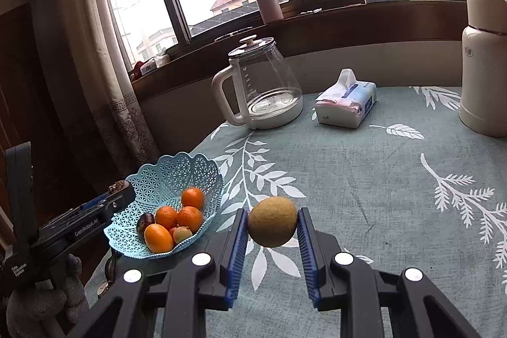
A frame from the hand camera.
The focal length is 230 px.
The yellow-brown fruit near (273, 219) is approximately 0.024 m in width.
The 3D distance between the yellow-brown fruit near (273, 219) and the soft tissue pack near (344, 105) comes to 0.356 m.
The range from the camera to the light blue lattice basket is 0.397 m.
Depth comparison of the soft tissue pack and the yellow-brown fruit near (273, 219): the farther is the soft tissue pack.
